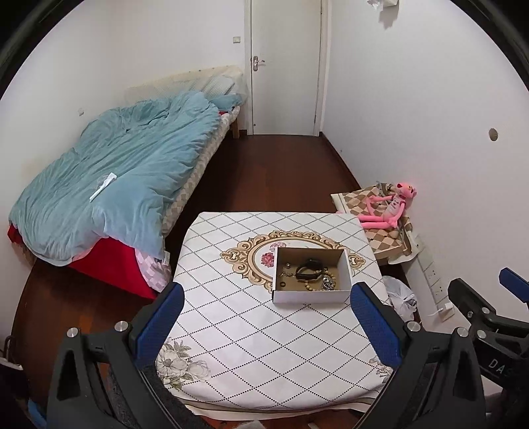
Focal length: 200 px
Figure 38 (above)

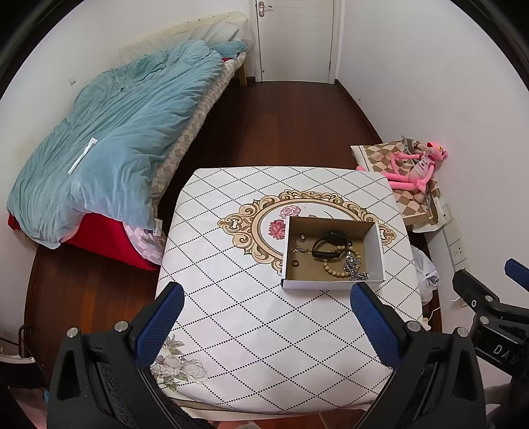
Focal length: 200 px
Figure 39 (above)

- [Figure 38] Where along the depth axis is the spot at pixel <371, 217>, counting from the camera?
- 96.1 cm.
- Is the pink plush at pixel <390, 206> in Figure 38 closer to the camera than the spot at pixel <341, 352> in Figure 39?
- Nope.
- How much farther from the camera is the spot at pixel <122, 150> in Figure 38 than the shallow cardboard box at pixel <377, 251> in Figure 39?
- 60.1 cm.
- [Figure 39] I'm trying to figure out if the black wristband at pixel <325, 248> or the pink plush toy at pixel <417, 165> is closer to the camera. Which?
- The black wristband.
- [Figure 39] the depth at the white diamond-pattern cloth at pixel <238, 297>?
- 36.2 cm.
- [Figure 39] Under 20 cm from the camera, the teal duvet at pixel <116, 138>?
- Nope.
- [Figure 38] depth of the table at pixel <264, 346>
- 37.7 cm.
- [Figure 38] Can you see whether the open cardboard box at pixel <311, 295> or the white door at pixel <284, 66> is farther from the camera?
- The white door.
